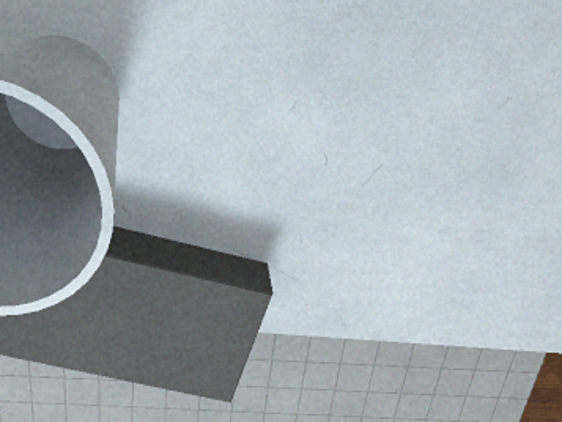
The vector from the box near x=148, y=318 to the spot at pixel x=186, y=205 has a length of 5.2 centimetres.
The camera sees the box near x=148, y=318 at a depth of 27.2 centimetres.
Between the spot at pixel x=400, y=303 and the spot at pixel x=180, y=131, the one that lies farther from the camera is the spot at pixel x=400, y=303.
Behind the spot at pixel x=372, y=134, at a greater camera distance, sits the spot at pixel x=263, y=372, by 5.2 centimetres.
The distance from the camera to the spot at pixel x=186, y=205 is 28.2 centimetres.
